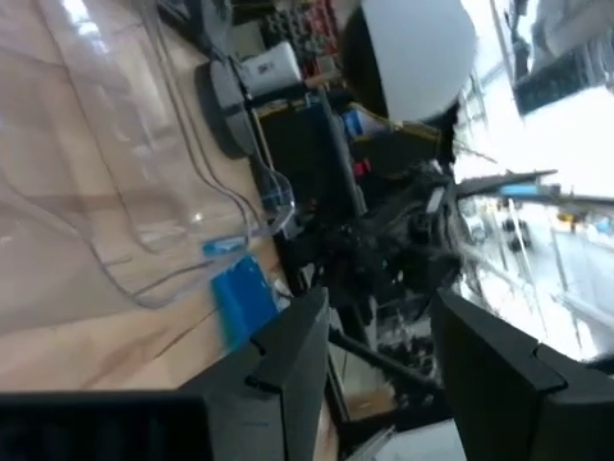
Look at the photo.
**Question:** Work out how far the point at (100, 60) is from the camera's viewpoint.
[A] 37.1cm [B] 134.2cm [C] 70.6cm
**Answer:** A

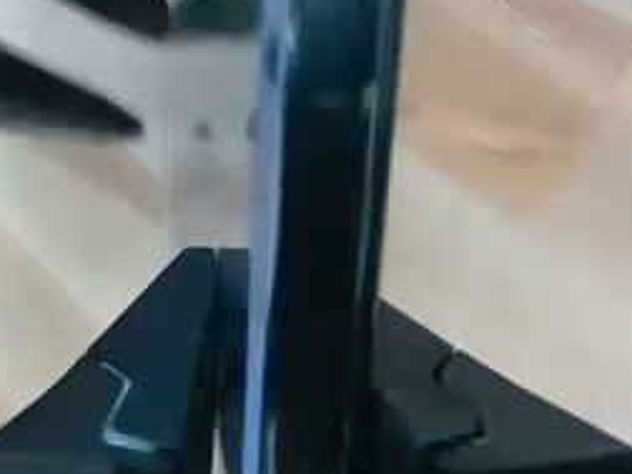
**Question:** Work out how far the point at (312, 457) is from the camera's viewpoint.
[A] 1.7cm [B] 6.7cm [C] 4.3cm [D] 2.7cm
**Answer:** B

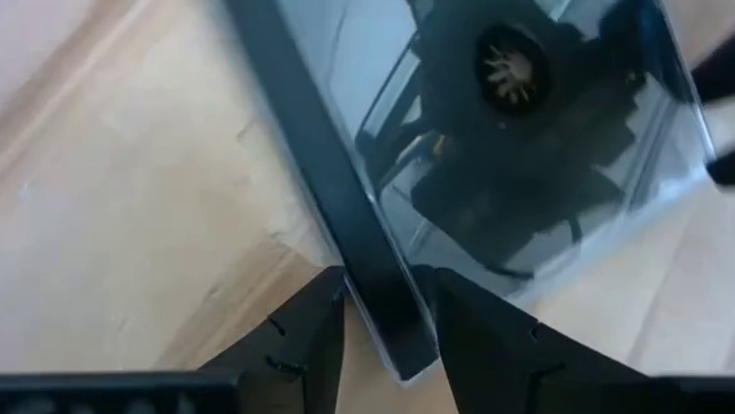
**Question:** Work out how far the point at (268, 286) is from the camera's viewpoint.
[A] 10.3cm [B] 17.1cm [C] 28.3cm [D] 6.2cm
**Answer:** A

